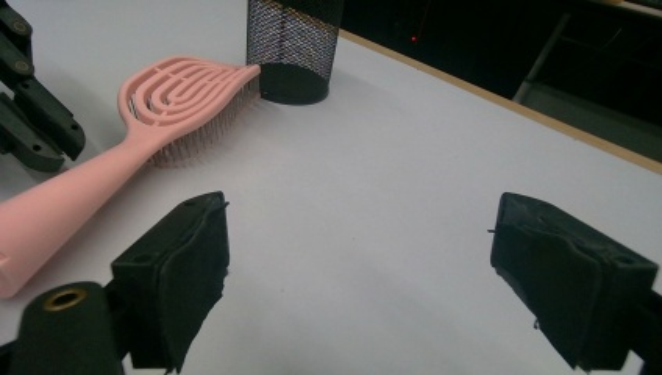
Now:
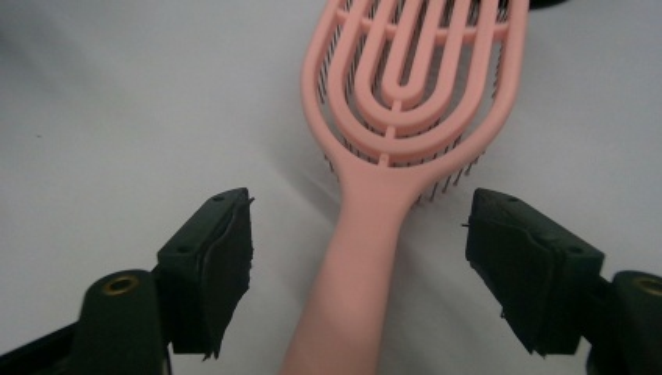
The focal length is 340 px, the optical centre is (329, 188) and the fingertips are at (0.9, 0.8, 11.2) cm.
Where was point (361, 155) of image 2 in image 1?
[144, 122]
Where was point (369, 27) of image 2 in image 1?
[171, 77]
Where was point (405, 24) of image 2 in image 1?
[191, 78]
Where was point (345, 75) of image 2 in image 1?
[148, 90]
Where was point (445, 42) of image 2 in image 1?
[206, 85]
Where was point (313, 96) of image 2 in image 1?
[125, 96]
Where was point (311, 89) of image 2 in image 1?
[125, 93]
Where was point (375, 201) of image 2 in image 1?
[141, 136]
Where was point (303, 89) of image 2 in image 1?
[120, 91]
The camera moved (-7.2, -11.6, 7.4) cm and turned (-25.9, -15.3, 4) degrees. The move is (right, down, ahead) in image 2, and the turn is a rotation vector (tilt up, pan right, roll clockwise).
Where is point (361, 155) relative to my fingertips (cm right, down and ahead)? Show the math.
Same point in image 1: (144, 122)
Lens distortion: small
With the camera's turn undone = (144, 122) rotated by (25.9, 15.3, -4) degrees = (216, -35)
Disparity in y = -35 - 155 = -190 px
Pixels from centre = -35 - 188 = -223 px
Depth = (focal length * move down - pixels from centre * move ahead) / disparity = (340 * (-11.6) - (-223) * 7.4) / (-190) = (-3944 - (-1650.2)) / (-190) = -2293.8 / (-190) = 12.1 cm
Right of the camera = (x - centre x) * depth / focal length = (361 - 329) * 12.1 / 340 = 1.1 cm
Down from the camera = (y - centre y) * depth / focal length = (155 - 188) * 12.1 / 340 = -1.2 cm
From the fingertips = (right, down, depth) - fingertips = (1.1, -1.2, 12.1) - (0.9, 0.8, 11.2) = (0.2, -2.0, 0.9) cm
Is that point where the fingertips would close? maybe
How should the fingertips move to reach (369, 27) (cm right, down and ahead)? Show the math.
Same point in image 1: (171, 77)
Lens distortion: small
With the camera's turn undone = (171, 77) rotated by (25.9, 15.3, -4) degrees = (230, -103)
Disparity in x = 230 - 369 = -139 px
Pixels from centre = 230 - 329 = -99 px
Depth = (focal length * move right - pixels from centre * move ahead) / disparity = (340 * (-7.2) - (-99) * 7.4) / (-139) = (-2448 - (-732.6)) / (-139) = -1715.4 / (-139) = 12.3 cm
Right of the camera = (x - centre x) * depth / focal length = (369 - 329) * 12.3 / 340 = 1.4 cm
Down from the camera = (y - centre y) * depth / focal length = (27 - 188) * 12.3 / 340 = -5.8 cm
From the fingertips = (right, down, depth) - fingertips = (1.4, -5.8, 12.3) - (0.9, 0.8, 11.2) = (0.5, -6.6, 1.1) cm
Is that point where the fingertips would close? no
